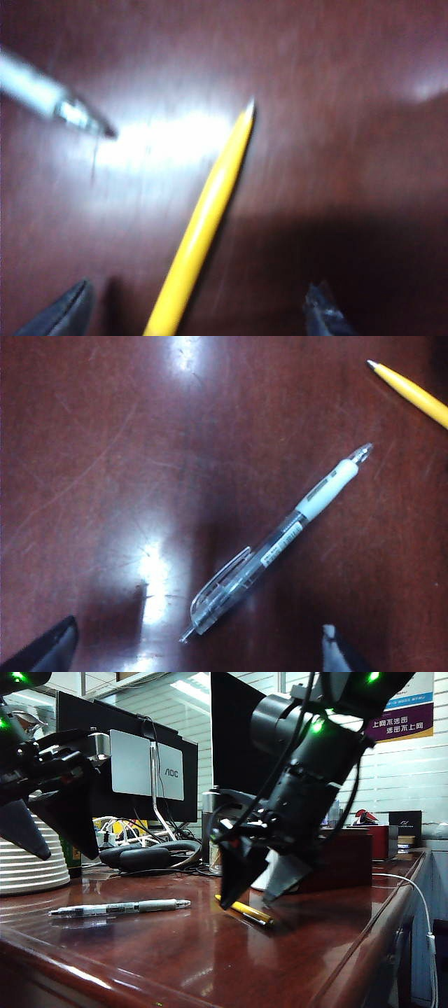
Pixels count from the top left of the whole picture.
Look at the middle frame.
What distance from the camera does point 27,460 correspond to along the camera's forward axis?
17.1 centimetres

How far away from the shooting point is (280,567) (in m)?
0.170

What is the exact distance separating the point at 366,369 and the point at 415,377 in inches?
1.23

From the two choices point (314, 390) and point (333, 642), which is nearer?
point (333, 642)

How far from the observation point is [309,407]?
0.609 ft

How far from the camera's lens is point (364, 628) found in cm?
16.7

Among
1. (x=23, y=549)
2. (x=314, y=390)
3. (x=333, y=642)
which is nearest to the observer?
(x=333, y=642)

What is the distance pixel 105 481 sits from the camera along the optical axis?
172 millimetres

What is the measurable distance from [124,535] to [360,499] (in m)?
0.130

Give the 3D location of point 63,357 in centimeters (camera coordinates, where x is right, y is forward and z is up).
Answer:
(-9.4, 18.1, 8.4)

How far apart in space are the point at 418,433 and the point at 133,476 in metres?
0.165

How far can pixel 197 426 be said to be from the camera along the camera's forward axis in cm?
18.0

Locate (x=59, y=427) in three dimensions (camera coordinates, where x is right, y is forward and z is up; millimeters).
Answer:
(-93, 174, 42)

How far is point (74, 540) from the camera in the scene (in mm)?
166

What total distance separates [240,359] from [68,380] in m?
0.099

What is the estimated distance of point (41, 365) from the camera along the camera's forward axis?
0.179 metres

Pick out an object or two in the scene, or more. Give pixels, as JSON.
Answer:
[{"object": "clear pen", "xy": [280, 543]}]

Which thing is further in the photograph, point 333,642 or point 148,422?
point 148,422
